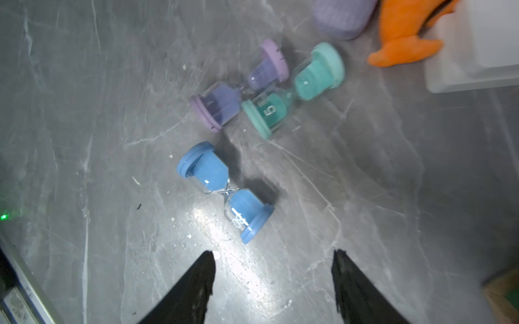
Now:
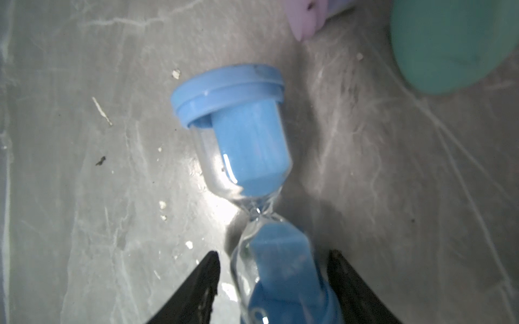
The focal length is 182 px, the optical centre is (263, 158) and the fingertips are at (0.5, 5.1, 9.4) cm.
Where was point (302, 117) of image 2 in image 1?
[228, 159]
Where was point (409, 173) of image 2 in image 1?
[276, 170]
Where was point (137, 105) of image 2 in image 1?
[154, 174]
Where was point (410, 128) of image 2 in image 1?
[271, 152]
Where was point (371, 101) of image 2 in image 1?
[253, 145]
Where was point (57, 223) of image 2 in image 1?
[116, 249]
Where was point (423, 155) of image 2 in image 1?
[279, 161]
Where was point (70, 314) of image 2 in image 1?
[126, 305]
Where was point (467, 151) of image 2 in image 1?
[295, 155]
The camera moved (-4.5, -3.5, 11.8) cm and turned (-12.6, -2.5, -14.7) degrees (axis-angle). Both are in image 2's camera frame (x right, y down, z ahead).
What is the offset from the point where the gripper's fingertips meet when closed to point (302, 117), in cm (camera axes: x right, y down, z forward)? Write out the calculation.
Same point in image 1: (228, 159)
Lens distortion: small
With the camera's turn undone = (228, 159) rotated by (12.6, 2.5, 14.7) degrees = (241, 111)
Shift in x = 241 - 302 = -61 px
Pixels from centre = 241 - 263 = -22 px
Depth = (focal length * move right - pixels from centre * move ahead) / shift = (182 * (-4.5) - (-22) * 11.8) / (-61) = (-819 - (-259.6)) / (-61) = -559.4 / (-61) = 9.2 cm
Right of the camera ≈ 1.9 cm
Down from the camera ≈ -1.9 cm
Offset = (right, down, depth) - fingertips = (1.9, -1.9, 9.2) - (0.5, 5.1, 9.4) = (1.4, -7.0, -0.2) cm
If I closed now, would that point be between the fingertips? no
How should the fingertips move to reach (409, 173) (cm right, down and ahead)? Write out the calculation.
Same point in image 1: (276, 170)
Lens distortion: small
With the camera's turn undone = (276, 170) rotated by (12.6, 2.5, 14.7) degrees = (286, 134)
Shift in x = 286 - 409 = -123 px
Pixels from centre = 286 - 263 = 23 px
Depth = (focal length * move right - pixels from centre * move ahead) / shift = (182 * (-4.5) - 23 * 11.8) / (-123) = (-819 - 271.4) / (-123) = -1090.4 / (-123) = 8.9 cm
Right of the camera = (x - centre x) * depth / focal length = (409 - 263) * 8.9 / 182 = 7.1 cm
Down from the camera = (y - centre y) * depth / focal length = (173 - 158) * 8.9 / 182 = 0.7 cm
Offset = (right, down, depth) - fingertips = (7.1, 0.7, 8.9) - (0.5, 5.1, 9.4) = (6.6, -4.4, -0.5) cm
If I closed now, would that point be between the fingertips? no
